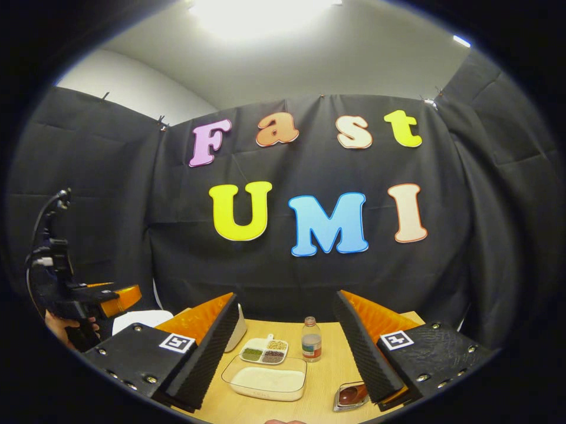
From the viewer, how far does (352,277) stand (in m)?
0.761

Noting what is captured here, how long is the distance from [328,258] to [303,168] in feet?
1.607

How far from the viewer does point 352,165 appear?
84.6cm

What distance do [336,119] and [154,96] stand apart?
6.247 ft

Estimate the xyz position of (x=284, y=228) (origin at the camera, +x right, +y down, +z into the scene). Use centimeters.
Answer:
(0.7, 8.7, 85.5)

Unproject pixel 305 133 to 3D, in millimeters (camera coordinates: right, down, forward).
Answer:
(118, -472, 918)

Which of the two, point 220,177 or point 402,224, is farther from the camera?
point 220,177

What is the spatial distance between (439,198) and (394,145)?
391mm

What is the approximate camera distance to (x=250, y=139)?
96.1 cm

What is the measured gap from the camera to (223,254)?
0.876 metres

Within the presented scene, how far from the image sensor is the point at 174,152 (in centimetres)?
96.0

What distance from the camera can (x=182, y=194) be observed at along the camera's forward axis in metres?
0.936

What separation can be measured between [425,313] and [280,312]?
2.504 ft

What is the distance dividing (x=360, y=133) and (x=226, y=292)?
1168mm

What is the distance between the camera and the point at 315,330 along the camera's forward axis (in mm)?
425

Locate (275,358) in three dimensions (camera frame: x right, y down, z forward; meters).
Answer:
(-0.029, 0.538, 0.438)

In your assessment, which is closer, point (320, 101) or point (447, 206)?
point (447, 206)

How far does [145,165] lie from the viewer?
2.916 feet

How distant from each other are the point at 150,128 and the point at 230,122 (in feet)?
1.912

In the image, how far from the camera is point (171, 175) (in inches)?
37.00

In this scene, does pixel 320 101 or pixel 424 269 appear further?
pixel 320 101
